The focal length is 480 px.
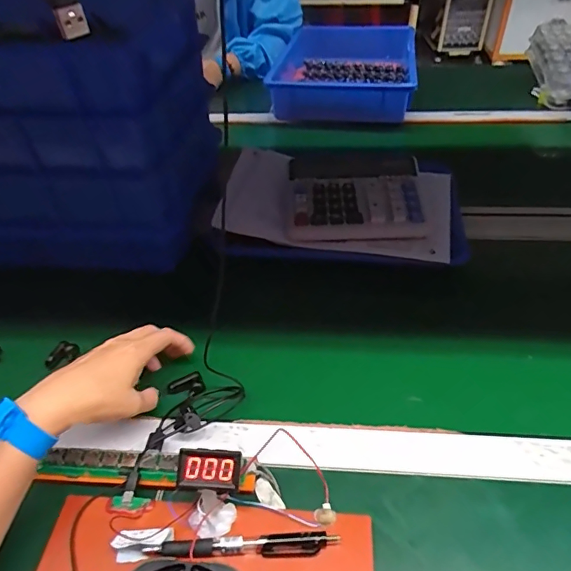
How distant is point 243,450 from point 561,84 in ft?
2.85

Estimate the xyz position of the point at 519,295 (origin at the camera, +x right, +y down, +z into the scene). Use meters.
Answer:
(0.655, 0.028, 1.336)

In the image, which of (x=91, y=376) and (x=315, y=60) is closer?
(x=91, y=376)

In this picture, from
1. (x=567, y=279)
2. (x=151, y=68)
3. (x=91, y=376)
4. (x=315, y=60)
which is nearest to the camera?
(x=91, y=376)

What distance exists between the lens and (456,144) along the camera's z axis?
0.87m

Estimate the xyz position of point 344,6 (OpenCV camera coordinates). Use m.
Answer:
(0.286, -1.357, 2.324)

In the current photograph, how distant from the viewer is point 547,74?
92.0 centimetres

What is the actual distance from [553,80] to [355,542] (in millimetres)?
902

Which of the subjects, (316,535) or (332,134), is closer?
(316,535)

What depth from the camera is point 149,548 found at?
362 millimetres

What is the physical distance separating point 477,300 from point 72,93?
1182 mm

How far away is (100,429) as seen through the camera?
1.475 feet

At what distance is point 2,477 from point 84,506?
0.07 m

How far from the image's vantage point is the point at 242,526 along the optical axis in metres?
0.38

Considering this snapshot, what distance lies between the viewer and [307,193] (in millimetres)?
648

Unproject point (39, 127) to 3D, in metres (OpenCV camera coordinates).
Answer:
(-0.262, -0.169, 0.510)

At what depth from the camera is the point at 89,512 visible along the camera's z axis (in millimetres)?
389

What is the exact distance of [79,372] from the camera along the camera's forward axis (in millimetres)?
406

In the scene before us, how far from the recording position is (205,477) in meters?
0.36

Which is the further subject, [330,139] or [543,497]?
[330,139]

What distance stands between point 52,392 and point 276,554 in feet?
0.72

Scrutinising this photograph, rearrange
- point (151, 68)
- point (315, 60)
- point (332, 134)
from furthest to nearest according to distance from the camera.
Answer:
point (315, 60), point (332, 134), point (151, 68)
